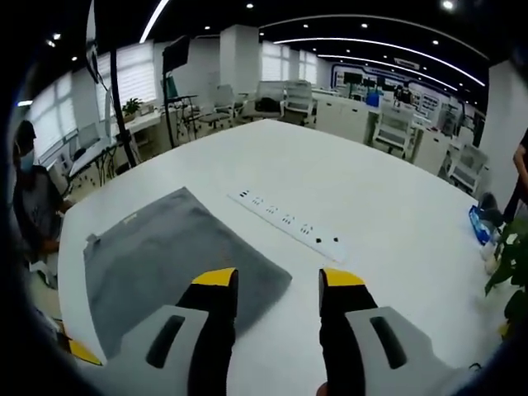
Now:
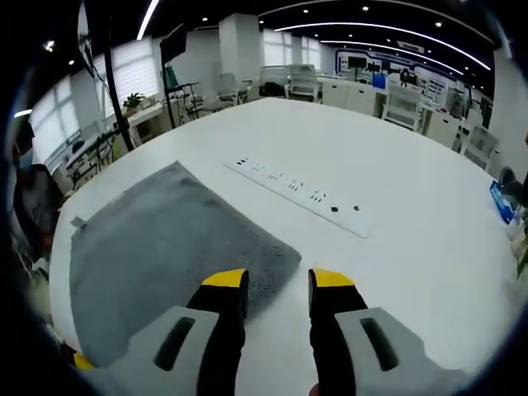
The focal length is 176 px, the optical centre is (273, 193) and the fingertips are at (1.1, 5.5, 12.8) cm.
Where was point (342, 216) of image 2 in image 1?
[324, 246]
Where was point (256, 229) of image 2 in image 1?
[258, 255]
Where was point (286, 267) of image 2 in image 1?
[279, 285]
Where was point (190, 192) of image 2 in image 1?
[200, 220]
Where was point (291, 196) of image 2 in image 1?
[285, 228]
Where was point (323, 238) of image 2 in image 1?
[309, 263]
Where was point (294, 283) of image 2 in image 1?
[286, 299]
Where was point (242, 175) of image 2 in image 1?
[244, 207]
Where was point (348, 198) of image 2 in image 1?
[330, 230]
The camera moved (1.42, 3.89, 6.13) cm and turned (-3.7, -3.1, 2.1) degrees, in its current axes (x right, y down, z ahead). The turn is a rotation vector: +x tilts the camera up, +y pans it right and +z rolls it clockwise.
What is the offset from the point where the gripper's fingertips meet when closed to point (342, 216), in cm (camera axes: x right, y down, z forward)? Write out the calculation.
Match in image 1: (324, 246)
Lens distortion: too large to triangulate
Estimated depth ~ 22.4 cm
Right of the camera ~ 9.5 cm
Down from the camera ~ 3.2 cm
From the fingertips = (right, down, depth) - fingertips = (9.5, 3.2, 22.4) - (1.1, 5.5, 12.8) = (8.4, -2.3, 9.6) cm
Between the fingers? no
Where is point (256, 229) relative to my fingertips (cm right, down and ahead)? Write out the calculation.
Match in image 1: (258, 255)
Lens distortion: too large to triangulate
Estimated depth ~ 21.5 cm
Right of the camera ~ -2.0 cm
Down from the camera ~ 4.6 cm
From the fingertips = (right, down, depth) - fingertips = (-2.0, 4.6, 21.5) - (1.1, 5.5, 12.8) = (-3.1, -0.9, 8.7) cm
Between the fingers? no
